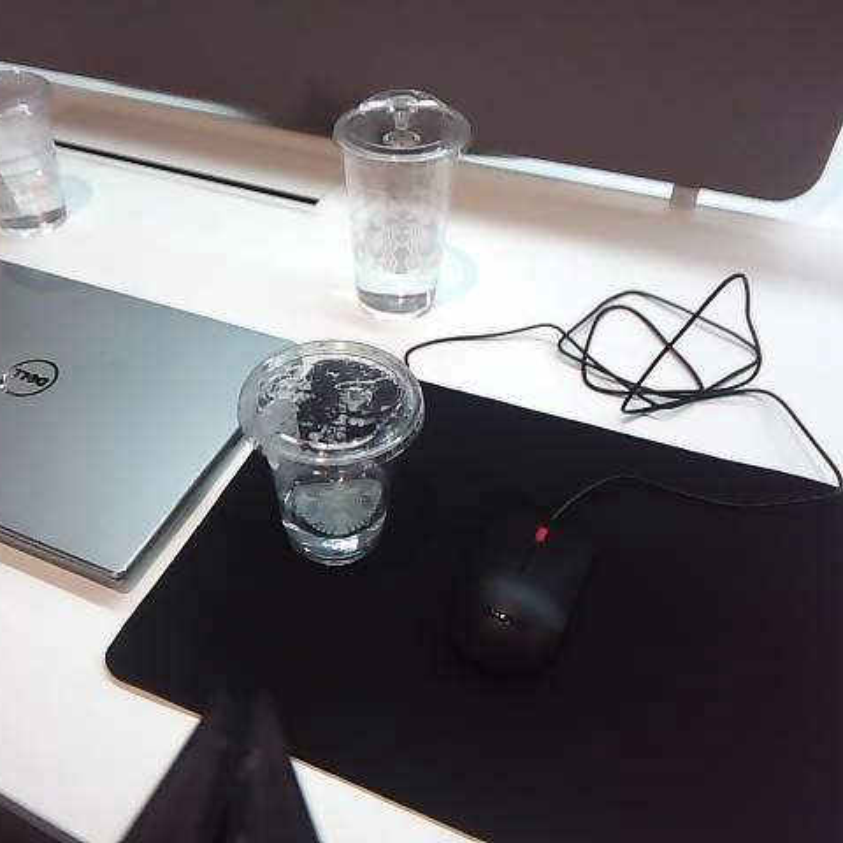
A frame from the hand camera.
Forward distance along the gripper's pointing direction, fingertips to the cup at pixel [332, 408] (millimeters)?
Close to 287 mm.
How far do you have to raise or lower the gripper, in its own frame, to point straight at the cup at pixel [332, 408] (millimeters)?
Move 126 mm down.
